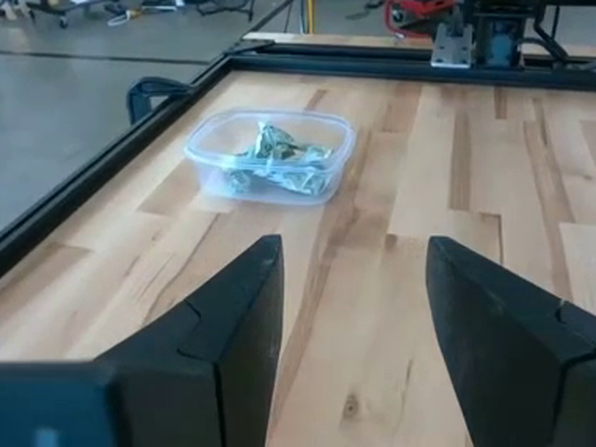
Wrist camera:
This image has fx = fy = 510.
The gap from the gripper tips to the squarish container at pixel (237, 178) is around 33.8cm.
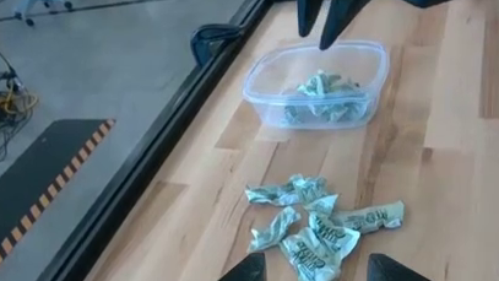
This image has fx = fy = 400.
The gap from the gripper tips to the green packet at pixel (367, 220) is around 21.7cm.
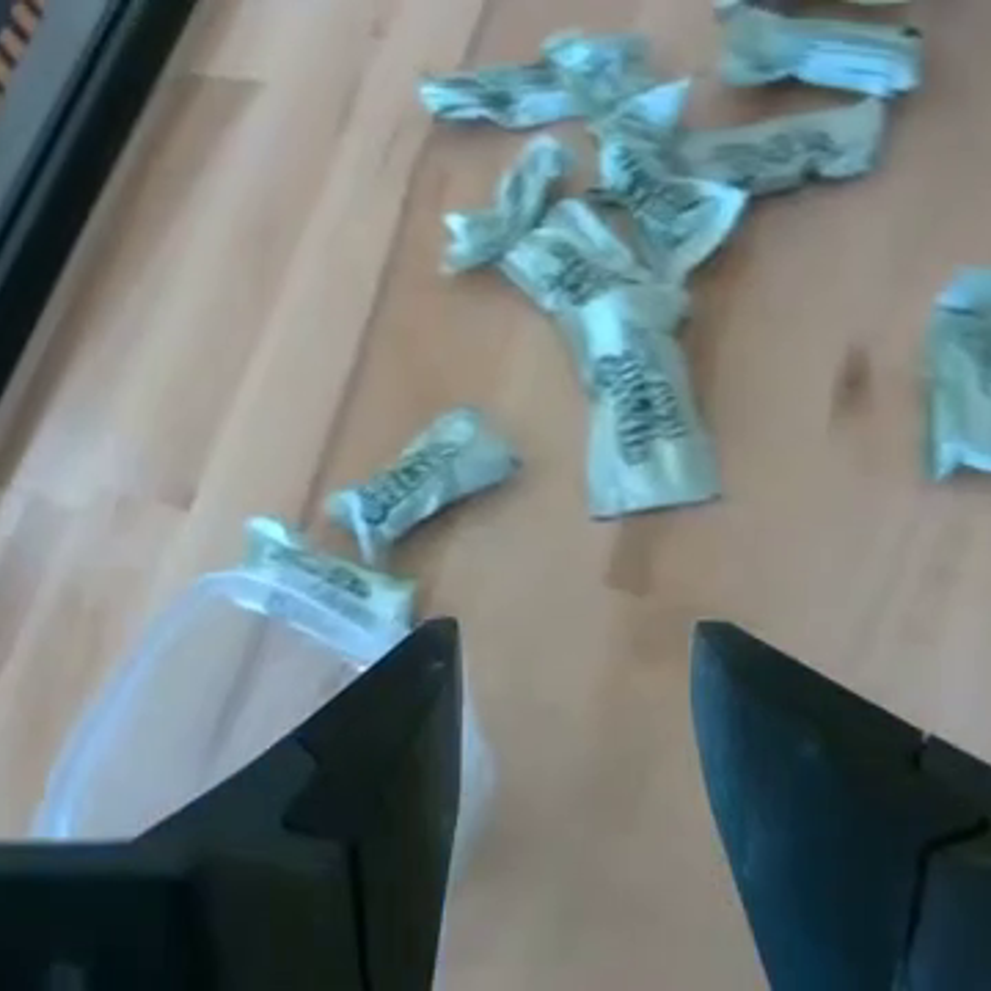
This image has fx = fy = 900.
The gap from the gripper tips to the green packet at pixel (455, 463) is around 13.5cm.
